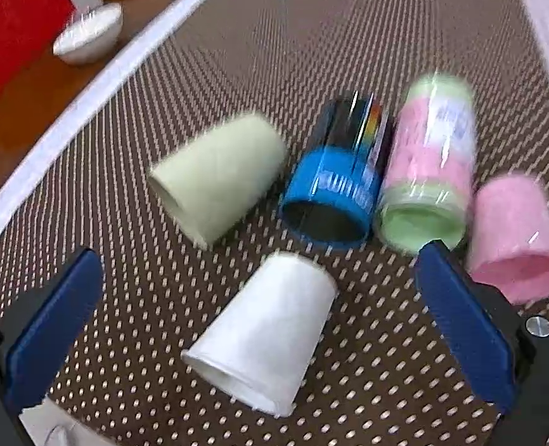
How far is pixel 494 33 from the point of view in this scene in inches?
15.24

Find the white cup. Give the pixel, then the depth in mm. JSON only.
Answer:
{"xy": [264, 342], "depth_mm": 212}

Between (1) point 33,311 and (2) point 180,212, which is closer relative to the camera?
(1) point 33,311

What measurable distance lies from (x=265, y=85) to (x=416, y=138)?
24.8cm

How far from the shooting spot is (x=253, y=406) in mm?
244

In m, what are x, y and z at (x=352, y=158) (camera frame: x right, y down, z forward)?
(0.054, -0.044, 0.265)

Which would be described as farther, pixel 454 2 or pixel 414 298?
pixel 454 2

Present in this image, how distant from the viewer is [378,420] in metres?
0.217

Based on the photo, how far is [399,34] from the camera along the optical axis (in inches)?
17.16

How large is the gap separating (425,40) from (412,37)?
0.74 inches

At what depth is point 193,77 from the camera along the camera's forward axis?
508 mm

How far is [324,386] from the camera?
24.1 centimetres

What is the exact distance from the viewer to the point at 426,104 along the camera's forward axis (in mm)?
267

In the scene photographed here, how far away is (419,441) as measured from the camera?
0.659 feet

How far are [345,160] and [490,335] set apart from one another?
201 mm

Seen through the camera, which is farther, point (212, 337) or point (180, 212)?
point (180, 212)

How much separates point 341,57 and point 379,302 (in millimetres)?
310

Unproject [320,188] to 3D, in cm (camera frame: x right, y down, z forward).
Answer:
(3.0, -2.2, 25.4)
